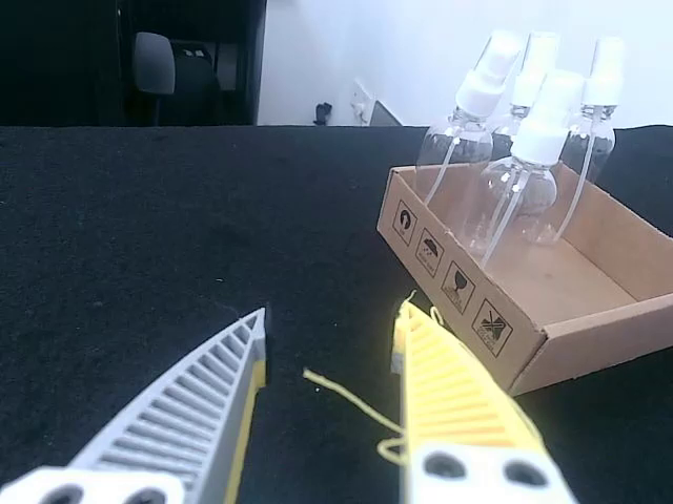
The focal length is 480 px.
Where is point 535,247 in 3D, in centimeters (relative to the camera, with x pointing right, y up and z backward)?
(15.6, -0.1, -35.3)

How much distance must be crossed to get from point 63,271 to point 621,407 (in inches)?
12.47

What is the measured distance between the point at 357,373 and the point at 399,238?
103mm

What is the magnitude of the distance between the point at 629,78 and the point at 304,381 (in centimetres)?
74.2

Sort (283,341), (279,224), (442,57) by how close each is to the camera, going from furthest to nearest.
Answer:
1. (442,57)
2. (279,224)
3. (283,341)

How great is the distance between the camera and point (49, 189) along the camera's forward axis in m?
0.331

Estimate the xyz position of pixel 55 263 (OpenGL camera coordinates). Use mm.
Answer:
(-156, -10, -279)

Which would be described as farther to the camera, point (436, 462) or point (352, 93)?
point (352, 93)

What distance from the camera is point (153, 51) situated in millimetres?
758

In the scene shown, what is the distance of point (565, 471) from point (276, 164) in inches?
11.62

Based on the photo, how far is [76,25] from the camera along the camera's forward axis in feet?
1.985

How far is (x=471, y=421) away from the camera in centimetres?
9.0

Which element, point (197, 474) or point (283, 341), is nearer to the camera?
point (197, 474)

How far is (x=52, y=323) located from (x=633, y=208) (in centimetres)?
47.5

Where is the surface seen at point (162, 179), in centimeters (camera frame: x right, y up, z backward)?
(-12.2, 5.1, -36.3)

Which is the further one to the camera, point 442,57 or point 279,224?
point 442,57

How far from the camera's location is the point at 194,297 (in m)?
0.275

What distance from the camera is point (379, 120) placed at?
1.448m

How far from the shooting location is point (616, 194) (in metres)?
0.459

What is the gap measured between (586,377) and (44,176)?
1.225ft

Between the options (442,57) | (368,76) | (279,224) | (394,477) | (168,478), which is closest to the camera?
(168,478)

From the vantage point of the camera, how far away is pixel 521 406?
24.5cm

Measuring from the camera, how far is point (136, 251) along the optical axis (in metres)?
0.297
